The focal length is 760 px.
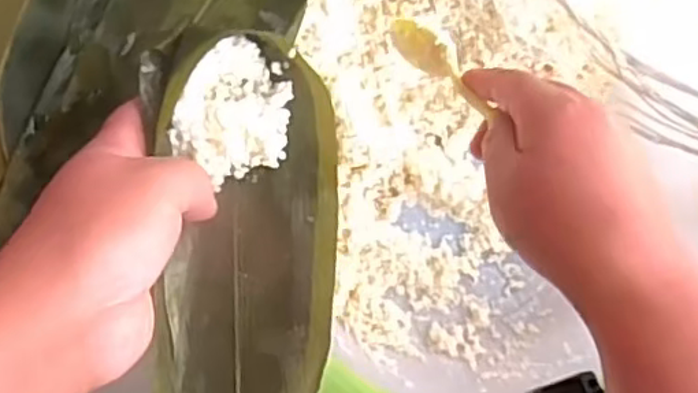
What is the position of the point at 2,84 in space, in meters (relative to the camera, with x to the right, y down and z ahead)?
(-0.179, -0.058, 0.377)

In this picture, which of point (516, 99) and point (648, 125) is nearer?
point (516, 99)

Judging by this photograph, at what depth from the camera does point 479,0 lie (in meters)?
0.495

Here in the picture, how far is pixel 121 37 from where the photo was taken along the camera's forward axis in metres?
0.390

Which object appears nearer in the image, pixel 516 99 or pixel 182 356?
pixel 182 356

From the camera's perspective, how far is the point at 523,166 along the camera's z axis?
368mm

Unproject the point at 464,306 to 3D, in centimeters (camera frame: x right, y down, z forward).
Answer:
(8.0, 7.7, 55.2)

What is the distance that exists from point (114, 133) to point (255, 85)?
0.251 feet

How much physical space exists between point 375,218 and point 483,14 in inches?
5.97

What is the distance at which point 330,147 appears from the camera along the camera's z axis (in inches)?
13.88

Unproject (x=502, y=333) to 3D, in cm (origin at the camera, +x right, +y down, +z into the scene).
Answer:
(10.6, 9.6, 55.1)

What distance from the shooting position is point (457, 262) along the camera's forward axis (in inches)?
21.74

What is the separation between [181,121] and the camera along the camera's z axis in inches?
13.06

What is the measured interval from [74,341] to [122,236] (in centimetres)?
4.0

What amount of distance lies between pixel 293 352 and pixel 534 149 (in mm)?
147

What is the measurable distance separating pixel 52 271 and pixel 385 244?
30.7cm

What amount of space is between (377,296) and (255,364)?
212 millimetres

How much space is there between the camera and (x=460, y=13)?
510 mm

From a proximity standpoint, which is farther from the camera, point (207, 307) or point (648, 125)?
point (648, 125)

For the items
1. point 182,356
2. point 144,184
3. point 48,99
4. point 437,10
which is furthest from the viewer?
point 437,10

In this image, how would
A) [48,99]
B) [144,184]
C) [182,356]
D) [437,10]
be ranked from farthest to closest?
[437,10] → [48,99] → [182,356] → [144,184]

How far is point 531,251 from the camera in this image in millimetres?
355

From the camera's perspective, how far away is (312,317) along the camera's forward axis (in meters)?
0.318
